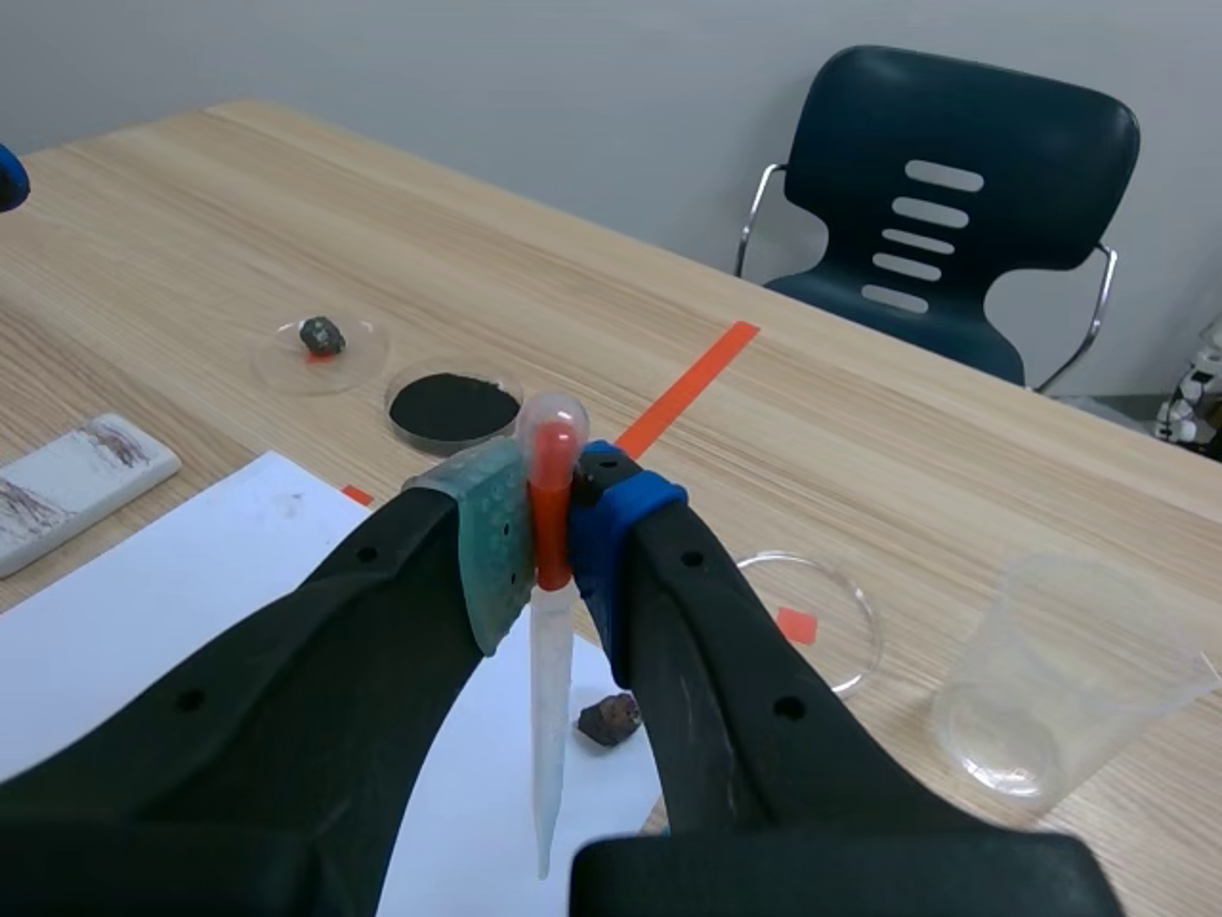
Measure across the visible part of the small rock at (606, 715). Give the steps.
Actual span ≈ 2.0 cm
Edge pixels: (599, 701), (620, 742)
Span in the image = √((620 − 599)² + (742 − 701)²) = 46 px
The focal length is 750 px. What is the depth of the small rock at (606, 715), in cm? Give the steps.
Distance = focal length × actual span / span in the image = 750 × 2.0 / 46 = 32.6 cm
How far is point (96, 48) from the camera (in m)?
0.926
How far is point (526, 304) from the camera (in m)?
0.594
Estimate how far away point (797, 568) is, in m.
0.423
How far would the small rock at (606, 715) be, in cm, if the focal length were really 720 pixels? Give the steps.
Distance = focal length × actual span / span in the image = 720 × 2.0 / 46 = 31.3 cm
